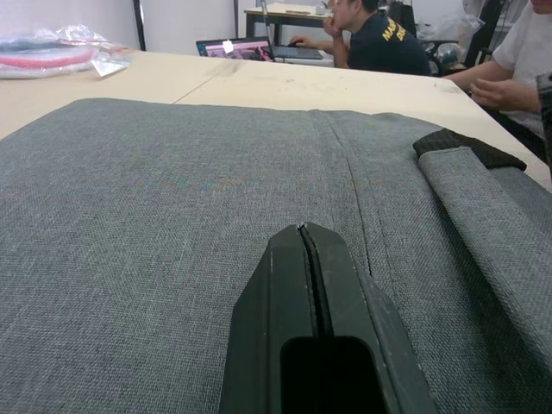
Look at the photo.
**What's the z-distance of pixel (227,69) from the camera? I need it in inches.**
~24.0 inches

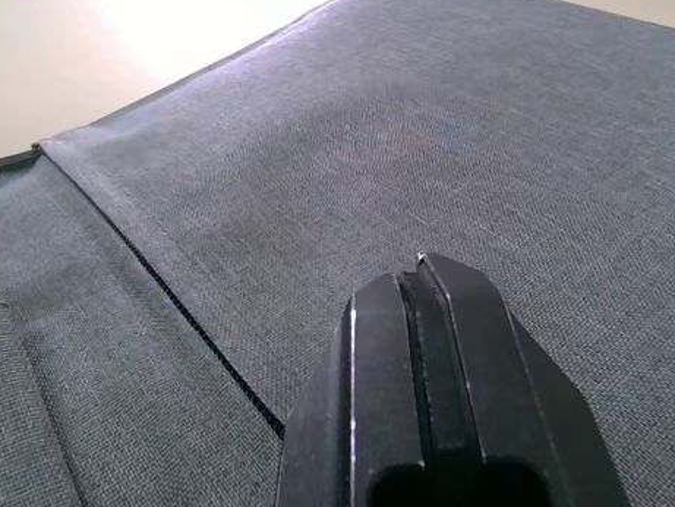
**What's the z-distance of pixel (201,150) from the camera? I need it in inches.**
~6.6 inches

